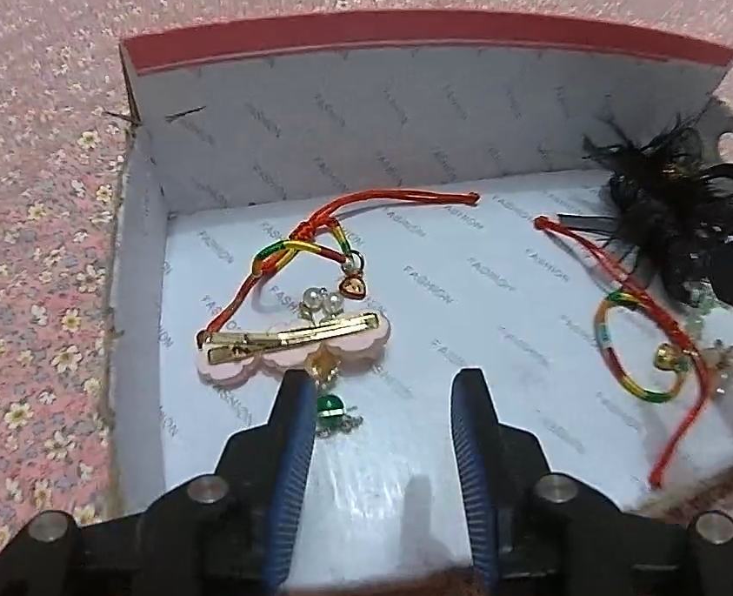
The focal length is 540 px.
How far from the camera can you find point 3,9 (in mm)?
345

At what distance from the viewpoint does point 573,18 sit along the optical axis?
180mm

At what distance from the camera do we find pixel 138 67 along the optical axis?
0.161m

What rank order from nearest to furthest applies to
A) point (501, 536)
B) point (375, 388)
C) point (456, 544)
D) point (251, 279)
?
point (501, 536) → point (456, 544) → point (375, 388) → point (251, 279)

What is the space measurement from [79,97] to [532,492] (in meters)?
0.301

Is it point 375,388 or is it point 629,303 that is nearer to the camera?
point 375,388

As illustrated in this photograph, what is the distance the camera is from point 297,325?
0.635 ft

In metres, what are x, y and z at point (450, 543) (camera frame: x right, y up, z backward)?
(0.026, -0.076, -0.152)

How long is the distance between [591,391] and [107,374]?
16.1 cm

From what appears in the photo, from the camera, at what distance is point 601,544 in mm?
64

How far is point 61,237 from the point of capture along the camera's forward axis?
8.01 inches

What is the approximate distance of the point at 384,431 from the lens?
0.172 meters

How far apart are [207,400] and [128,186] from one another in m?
0.077

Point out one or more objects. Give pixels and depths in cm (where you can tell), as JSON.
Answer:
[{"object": "white shoebox", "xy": [388, 120], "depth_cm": 21.0}, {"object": "green bead charm", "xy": [331, 407], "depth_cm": 17.2}, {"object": "red cord bracelet", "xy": [334, 242]}]

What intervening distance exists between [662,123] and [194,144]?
0.727ft

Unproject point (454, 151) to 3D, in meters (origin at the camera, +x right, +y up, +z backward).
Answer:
(0.039, 0.065, -0.230)

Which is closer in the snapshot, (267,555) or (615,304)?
(267,555)

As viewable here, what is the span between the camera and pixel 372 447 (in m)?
0.169
